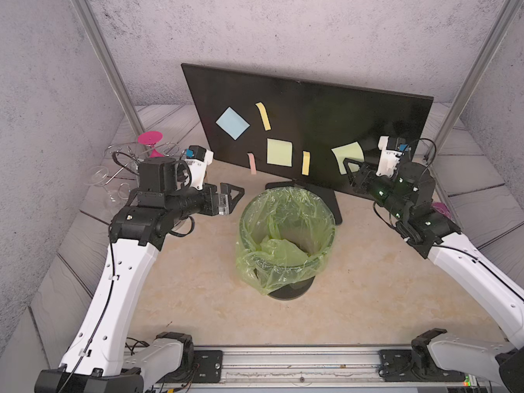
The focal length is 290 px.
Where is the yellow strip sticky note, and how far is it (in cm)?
(266, 124), 77.2 cm
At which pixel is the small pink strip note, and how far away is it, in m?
(253, 165), 0.931 m
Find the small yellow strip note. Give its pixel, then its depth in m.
(306, 155), 0.822 m
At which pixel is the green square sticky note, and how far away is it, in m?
(279, 152), 0.829 m
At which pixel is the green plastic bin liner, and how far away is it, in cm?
(286, 233), 88.3 cm
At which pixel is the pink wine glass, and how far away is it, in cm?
(152, 137), 91.1 cm
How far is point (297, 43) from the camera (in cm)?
91.7
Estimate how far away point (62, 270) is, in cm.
74.4
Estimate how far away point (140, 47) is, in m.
0.918
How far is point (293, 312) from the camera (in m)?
0.838
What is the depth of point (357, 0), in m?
0.825
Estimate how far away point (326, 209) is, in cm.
74.6
